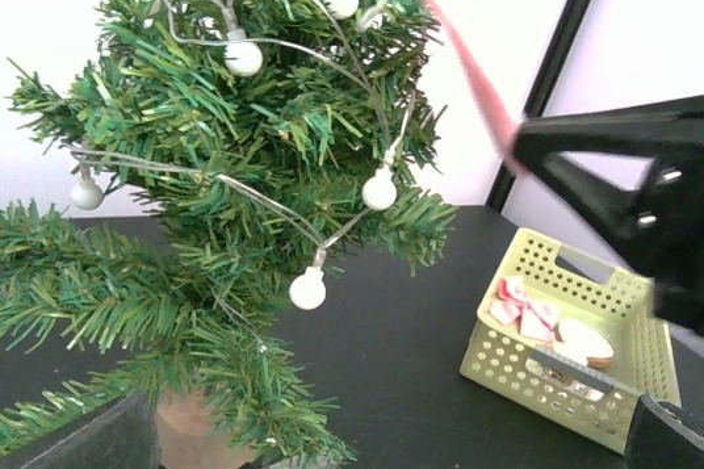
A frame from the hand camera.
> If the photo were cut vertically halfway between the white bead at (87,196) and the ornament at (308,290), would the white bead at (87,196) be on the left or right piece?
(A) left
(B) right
A
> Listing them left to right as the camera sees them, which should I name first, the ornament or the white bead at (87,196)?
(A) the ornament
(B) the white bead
B
